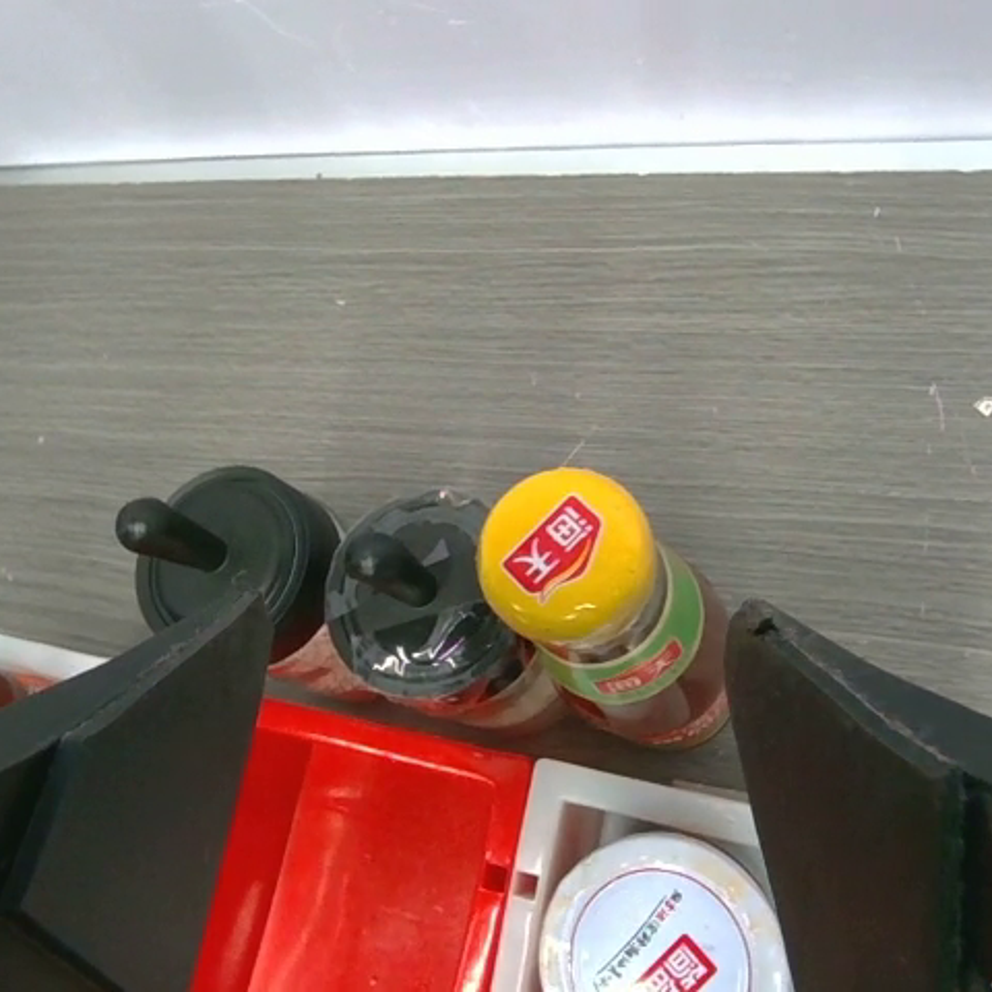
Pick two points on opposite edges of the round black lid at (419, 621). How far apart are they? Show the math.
Real size ≈ 5.9 cm
Edges: (392, 502), (437, 698)
Apparent size = √((437 - 392)² + (698 - 502)²) = 201 px
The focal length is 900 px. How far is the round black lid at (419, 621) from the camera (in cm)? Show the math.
Depth = focal length × real size / apparent size = 900 × 5.9 / 201 = 26.4 cm
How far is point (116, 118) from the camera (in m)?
0.487
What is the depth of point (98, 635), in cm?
41.1
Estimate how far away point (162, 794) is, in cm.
10.6
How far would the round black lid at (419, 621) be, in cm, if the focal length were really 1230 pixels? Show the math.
Depth = focal length × real size / apparent size = 1230 × 5.9 / 201 = 36.1 cm
